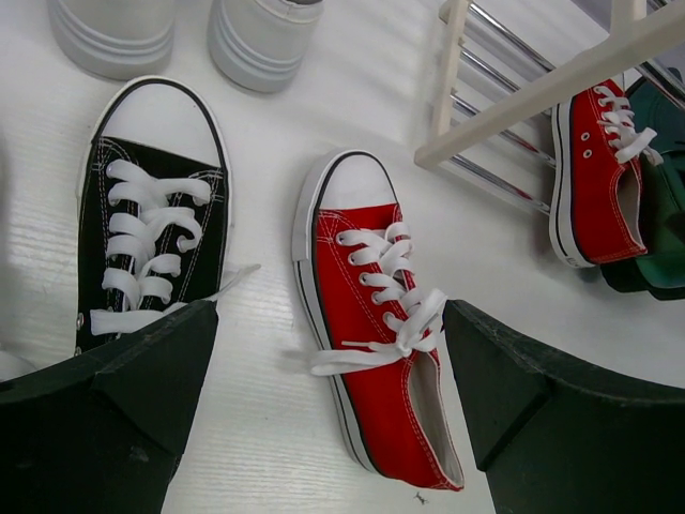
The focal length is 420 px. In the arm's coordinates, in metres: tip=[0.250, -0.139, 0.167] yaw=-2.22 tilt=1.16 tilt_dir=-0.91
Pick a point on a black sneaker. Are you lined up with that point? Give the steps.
Black sneaker: pixel (153, 195)
Where the gripper would land if it went straight down: (222, 327)
Error right in the image ≈ -0.054 m
Error up in the image ≈ 0.066 m
Image right, in the arm's axes = (cos(yaw), sin(yaw)) = (cos(-2.22), sin(-2.22)) = (-0.605, -0.797)
Image up, in the arm's axes = (-sin(yaw), cos(yaw)) = (0.797, -0.605)
Move = error right × image right + error up × image up = -0.054 × (-0.605, -0.797) + 0.066 × (0.797, -0.605) = (0.085, 0.003) m
Target = tip + move = (0.250, -0.139) + (0.085, 0.003) = (0.335, -0.136) m
Length of the move = √(0.085² + 0.003²) = 0.085 m
Lined up (within 0.02 m)? 0.085 ≥ 0.02, so no
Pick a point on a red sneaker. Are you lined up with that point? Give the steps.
Red sneaker: pixel (369, 315)
Where the gripper would land if it went straight down: (222, 327)
Error right in the image ≈ 0.090 m
Error up in the image ≈ 0.008 m
Image right, in the arm's axes = (cos(yaw), sin(yaw)) = (cos(-2.22), sin(-2.22)) = (-0.605, -0.797)
Image up, in the arm's axes = (-sin(yaw), cos(yaw)) = (0.797, -0.605)
Move = error right × image right + error up × image up = 0.090 × (-0.605, -0.797) + 0.008 × (0.797, -0.605) = (-0.048, -0.077) m
Target = tip + move = (0.250, -0.139) + (-0.048, -0.077) = (0.202, -0.216) m
Length of the move = √((-0.048)² + (-0.077)²) = 0.091 m
Lined up (within 0.02 m)? 0.091 ≥ 0.02, so no
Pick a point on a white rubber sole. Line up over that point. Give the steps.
White rubber sole: pixel (303, 256)
Where the gripper would land if it went straight down: (222, 327)
Error right in the image ≈ 0.049 m
Error up in the image ≈ 0.050 m
Image right, in the arm's axes = (cos(yaw), sin(yaw)) = (cos(-2.22), sin(-2.22)) = (-0.605, -0.797)
Image up, in the arm's axes = (-sin(yaw), cos(yaw)) = (0.797, -0.605)
Move = error right × image right + error up × image up = 0.049 × (-0.605, -0.797) + 0.050 × (0.797, -0.605) = (0.010, -0.069) m
Target = tip + move = (0.250, -0.139) + (0.010, -0.069) = (0.260, -0.208) m
Length of the move = √(0.010² + (-0.069)²) = 0.070 m
Already lined up (within 0.02 m)? 0.070 ≥ 0.02, so no
